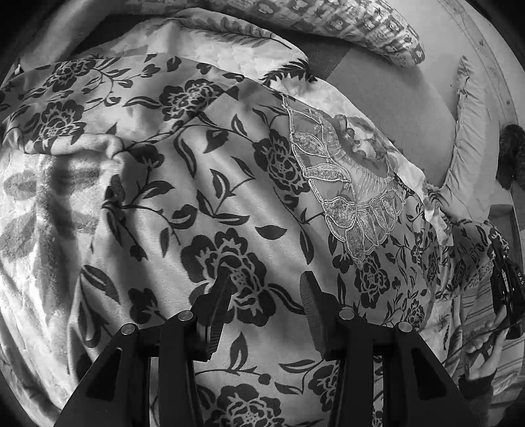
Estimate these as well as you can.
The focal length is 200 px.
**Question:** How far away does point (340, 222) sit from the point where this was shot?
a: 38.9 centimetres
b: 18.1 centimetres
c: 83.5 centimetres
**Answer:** b

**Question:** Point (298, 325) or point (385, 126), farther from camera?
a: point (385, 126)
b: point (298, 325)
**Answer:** a

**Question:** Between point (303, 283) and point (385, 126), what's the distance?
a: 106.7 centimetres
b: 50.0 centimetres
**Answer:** b

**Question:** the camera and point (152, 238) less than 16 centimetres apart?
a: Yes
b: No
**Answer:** a

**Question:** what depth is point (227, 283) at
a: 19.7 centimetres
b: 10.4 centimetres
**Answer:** b

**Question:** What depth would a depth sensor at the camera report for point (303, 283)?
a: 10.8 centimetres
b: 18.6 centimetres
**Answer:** a

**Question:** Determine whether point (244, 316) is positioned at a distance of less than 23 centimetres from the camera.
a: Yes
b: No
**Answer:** a

